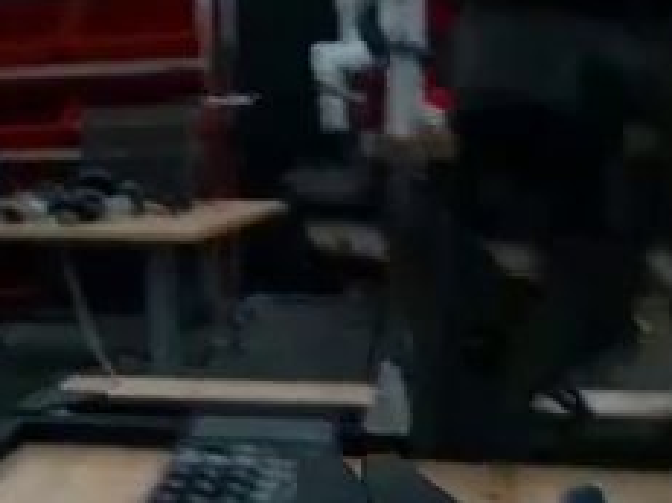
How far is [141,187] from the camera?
3040 mm

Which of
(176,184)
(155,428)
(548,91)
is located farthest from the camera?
(176,184)

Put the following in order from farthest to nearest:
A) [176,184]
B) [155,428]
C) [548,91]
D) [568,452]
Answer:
[176,184], [155,428], [568,452], [548,91]

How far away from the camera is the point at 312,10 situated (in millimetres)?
3626

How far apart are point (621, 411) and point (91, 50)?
3180 mm

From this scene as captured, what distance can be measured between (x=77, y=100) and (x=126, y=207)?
903mm

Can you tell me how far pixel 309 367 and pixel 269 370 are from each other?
14.3 centimetres

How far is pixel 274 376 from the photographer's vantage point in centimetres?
324.0

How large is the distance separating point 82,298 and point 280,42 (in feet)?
4.002

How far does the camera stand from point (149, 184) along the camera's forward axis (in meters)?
3.080

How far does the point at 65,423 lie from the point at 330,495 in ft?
2.337

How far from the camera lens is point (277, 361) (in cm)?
335.7

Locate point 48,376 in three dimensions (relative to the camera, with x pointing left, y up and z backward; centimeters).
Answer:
(104.0, -45.0, -329.7)

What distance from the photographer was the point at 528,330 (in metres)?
0.332

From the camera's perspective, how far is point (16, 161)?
332.9 cm

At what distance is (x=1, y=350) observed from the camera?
11.538 feet

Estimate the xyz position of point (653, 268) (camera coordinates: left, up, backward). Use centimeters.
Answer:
(-10.6, -0.7, -32.8)

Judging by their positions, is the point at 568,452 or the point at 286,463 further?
the point at 568,452

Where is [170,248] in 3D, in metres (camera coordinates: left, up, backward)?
(0.535, 0.006, -2.996)

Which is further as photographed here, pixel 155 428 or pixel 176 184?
pixel 176 184

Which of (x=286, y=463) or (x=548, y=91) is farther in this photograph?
(x=286, y=463)

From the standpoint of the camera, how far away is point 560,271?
0.333 m

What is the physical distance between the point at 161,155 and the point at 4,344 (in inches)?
41.91
